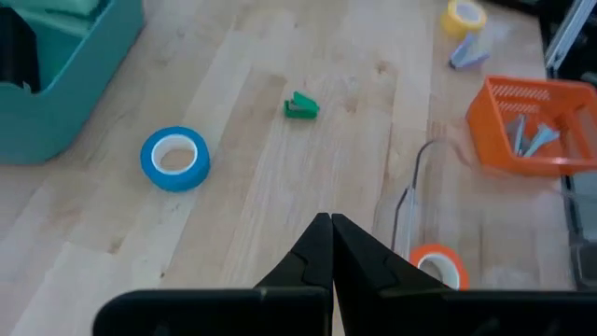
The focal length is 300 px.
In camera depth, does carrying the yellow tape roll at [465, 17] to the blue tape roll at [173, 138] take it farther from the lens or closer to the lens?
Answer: closer
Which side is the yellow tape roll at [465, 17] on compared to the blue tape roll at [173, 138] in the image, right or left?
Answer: right
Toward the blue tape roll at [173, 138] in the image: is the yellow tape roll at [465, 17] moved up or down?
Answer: down
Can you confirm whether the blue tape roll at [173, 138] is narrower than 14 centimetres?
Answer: yep
